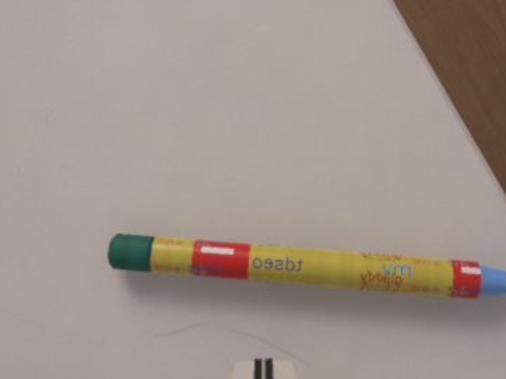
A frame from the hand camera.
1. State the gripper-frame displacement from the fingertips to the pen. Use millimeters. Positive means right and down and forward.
14, -20, 17
